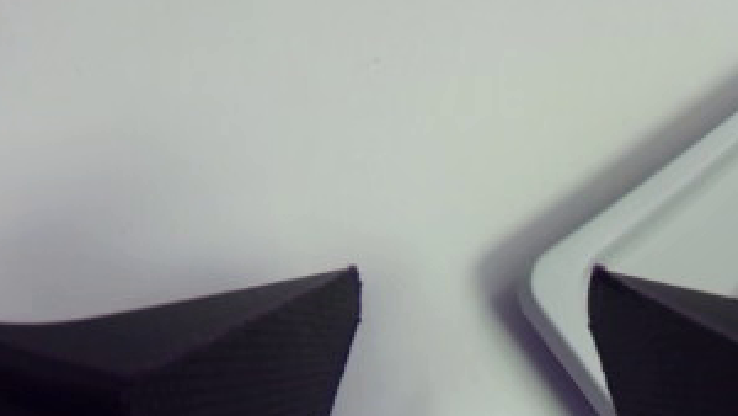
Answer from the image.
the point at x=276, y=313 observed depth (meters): 0.085
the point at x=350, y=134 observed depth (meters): 0.225
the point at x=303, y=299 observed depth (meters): 0.095
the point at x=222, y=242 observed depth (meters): 0.200
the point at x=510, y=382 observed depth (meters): 0.189
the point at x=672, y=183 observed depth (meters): 0.183
